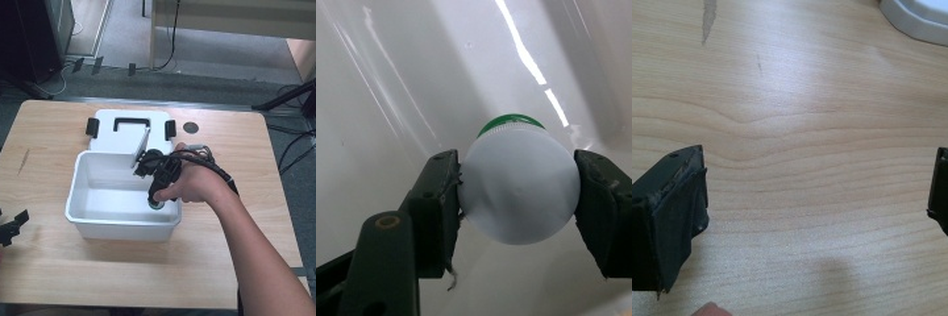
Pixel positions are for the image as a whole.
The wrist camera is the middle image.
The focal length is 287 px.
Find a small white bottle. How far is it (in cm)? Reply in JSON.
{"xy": [518, 191], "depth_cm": 9.1}
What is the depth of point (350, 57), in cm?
19.2
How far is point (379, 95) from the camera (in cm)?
19.7
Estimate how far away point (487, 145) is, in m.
0.09
